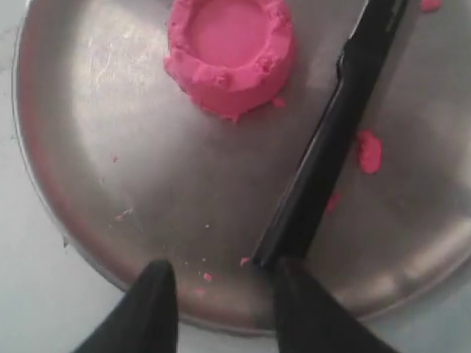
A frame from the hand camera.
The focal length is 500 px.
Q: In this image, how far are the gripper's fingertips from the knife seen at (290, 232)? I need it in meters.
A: 0.119 m
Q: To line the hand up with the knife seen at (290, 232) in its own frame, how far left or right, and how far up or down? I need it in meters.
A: right: 0.037 m; down: 0.029 m
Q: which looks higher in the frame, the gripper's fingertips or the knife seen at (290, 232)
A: the knife seen at (290, 232)
